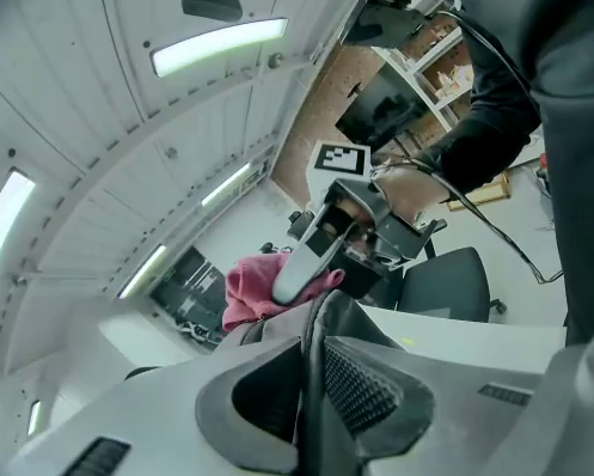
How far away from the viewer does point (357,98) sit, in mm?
approximately 2042 millimeters
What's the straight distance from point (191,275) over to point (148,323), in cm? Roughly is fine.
approximately 159 centimeters
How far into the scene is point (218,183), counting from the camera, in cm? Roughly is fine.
approximately 358 centimeters
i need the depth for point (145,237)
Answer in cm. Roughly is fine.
approximately 289 centimeters
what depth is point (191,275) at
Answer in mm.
approximately 4403 millimeters
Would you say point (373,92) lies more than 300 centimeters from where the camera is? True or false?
false
